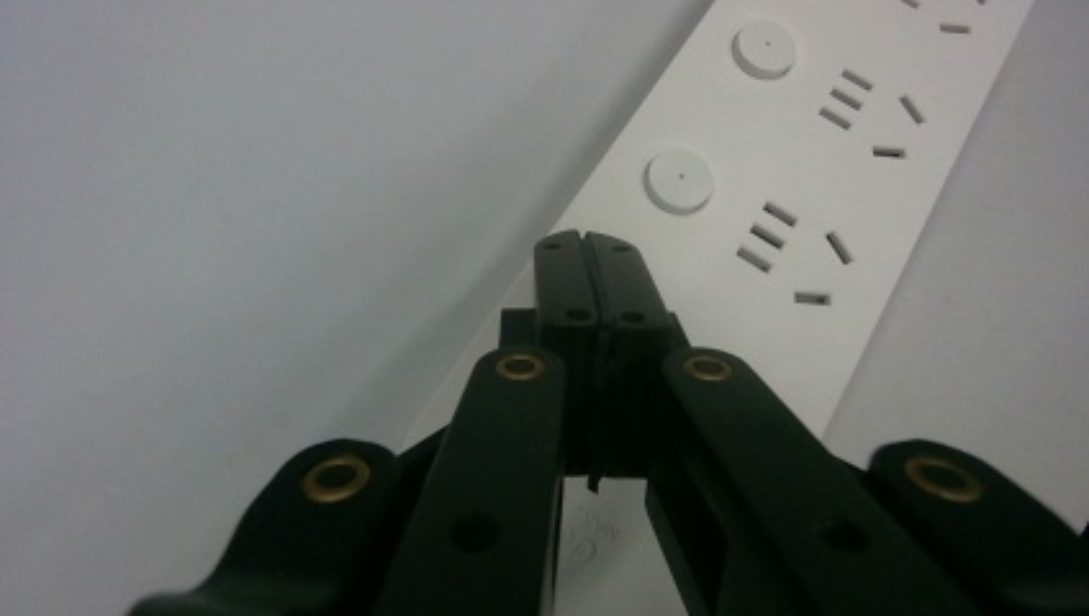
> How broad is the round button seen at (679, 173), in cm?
1.5 cm
